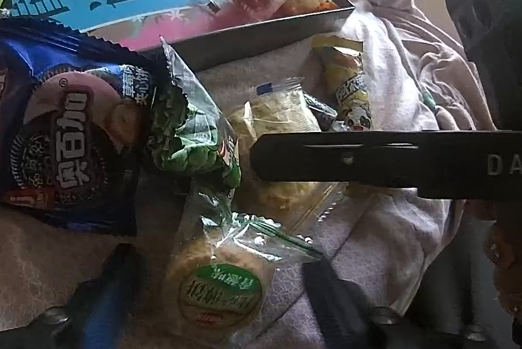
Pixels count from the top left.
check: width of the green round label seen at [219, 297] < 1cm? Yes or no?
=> No.
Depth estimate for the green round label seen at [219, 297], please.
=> Around 0.093m.
